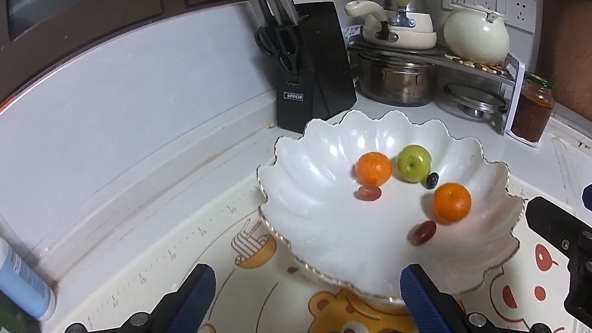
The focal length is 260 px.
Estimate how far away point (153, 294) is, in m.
0.23
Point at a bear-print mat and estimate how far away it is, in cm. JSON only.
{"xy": [210, 247], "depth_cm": 28.2}
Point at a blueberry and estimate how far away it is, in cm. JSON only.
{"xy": [433, 180], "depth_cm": 30.2}
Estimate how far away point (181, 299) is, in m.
0.08
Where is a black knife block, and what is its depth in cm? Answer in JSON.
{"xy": [311, 71], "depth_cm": 38.3}
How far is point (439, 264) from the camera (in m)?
0.23
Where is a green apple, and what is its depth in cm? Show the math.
Position in the image: (414, 163)
Edge pixels: (413, 144), (413, 183)
Size in the image = 183 - 144 = 39 px
Actual size ≈ 4.9 cm
Distance = focal length * actual size / size in the image = 260 * 4.9 / 39 = 32.7 cm
